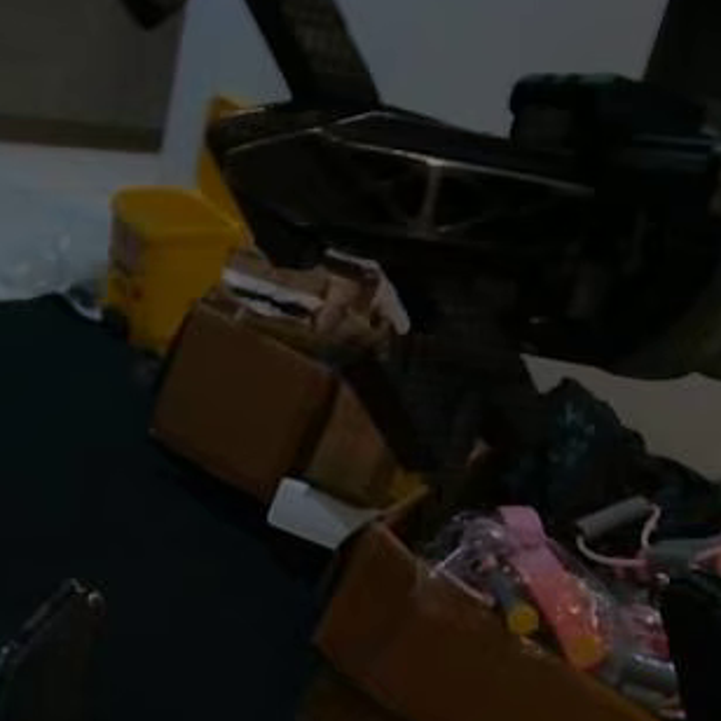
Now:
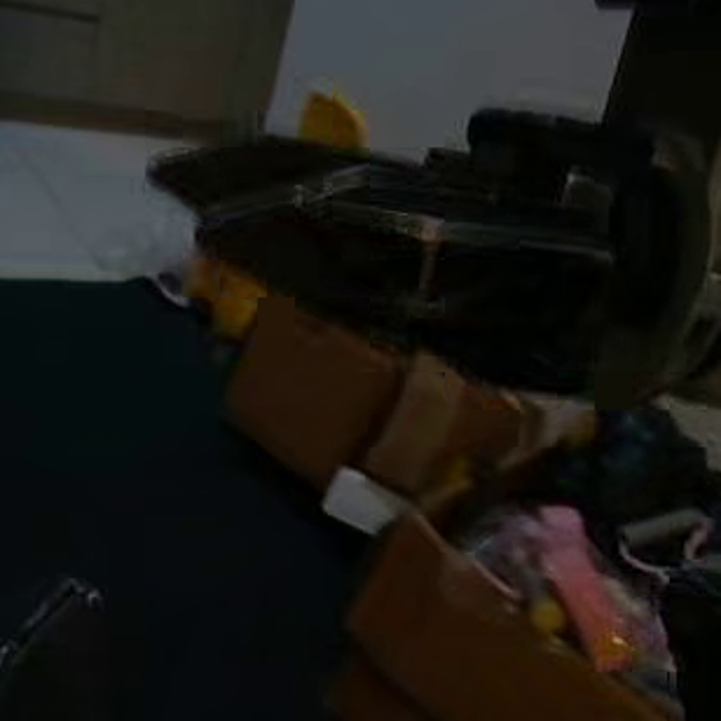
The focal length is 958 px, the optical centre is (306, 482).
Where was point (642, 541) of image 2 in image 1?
[597, 534]
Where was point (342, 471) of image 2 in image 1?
[284, 482]
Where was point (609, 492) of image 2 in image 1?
[558, 487]
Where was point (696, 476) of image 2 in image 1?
[638, 463]
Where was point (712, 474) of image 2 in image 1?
[653, 460]
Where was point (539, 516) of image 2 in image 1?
[499, 517]
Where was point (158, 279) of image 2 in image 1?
[68, 294]
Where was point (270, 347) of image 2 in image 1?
[201, 361]
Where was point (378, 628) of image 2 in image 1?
[348, 643]
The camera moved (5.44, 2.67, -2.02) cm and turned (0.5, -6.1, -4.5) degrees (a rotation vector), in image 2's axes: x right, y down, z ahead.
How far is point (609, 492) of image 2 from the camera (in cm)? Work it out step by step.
In image 1: (558, 487)
Lens distortion: small
Corrected for the turn = (558, 487) rotated by (-0.5, 6.1, 4.5) degrees = (669, 520)
Shift in x = 669 - 609 = 60 px
Pixels from centre = 669 - 306 = 363 px
Depth = (focal length · move right - pixels from centre · move ahead) / shift = (958 · 5.44 - 363 · (-2.02)) / 60 = (5211.52 - (-733.26)) / 60 = 5944.78 / 60 = 99.1 cm
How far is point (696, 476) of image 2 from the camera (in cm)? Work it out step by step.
In image 1: (638, 463)
Lens distortion: small
Corrected for the turn = (638, 463) rotated by (-0.5, 6.1, 4.5) degrees = (757, 502)
Shift in x = 757 - 696 = 61 px
Pixels from centre = 757 - 306 = 451 px
Depth = (focal length · move right - pixels from centre · move ahead) / shift = (958 · 5.44 - 451 · (-2.02)) / 61 = (5211.52 - (-911.02)) / 61 = 6122.54 / 61 = 100.4 cm
